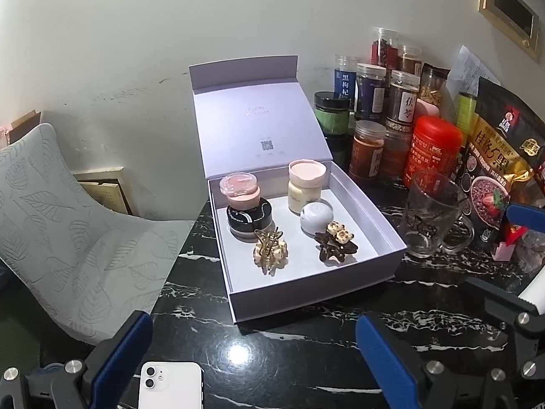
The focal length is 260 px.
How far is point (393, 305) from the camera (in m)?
0.289
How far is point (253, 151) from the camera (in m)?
0.422
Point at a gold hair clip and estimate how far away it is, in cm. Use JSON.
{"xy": [270, 252], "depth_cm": 33.4}
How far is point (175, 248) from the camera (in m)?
0.778
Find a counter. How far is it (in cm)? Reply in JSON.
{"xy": [306, 387], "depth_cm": 23.0}
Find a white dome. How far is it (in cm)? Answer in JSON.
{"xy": [317, 217], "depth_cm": 36.2}
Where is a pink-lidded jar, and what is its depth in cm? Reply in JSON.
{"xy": [241, 187], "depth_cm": 37.1}
